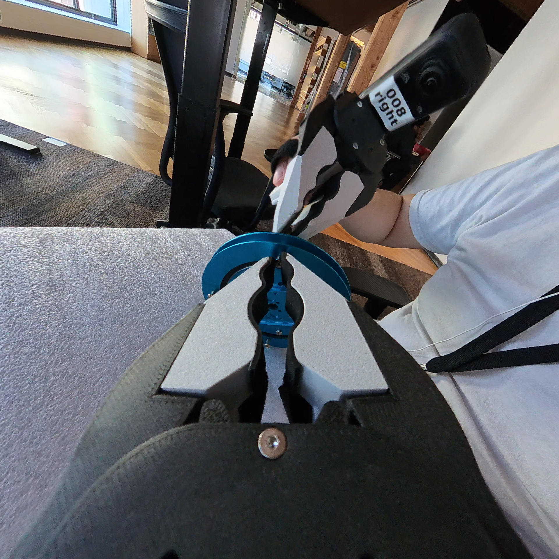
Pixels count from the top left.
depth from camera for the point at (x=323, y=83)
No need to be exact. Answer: Approx. 429 cm
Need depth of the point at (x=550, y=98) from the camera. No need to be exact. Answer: Approx. 208 cm
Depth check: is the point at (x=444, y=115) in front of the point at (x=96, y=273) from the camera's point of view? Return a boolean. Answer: False
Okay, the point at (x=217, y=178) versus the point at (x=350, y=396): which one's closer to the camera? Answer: The point at (x=350, y=396)
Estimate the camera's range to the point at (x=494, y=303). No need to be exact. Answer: Approx. 26 cm
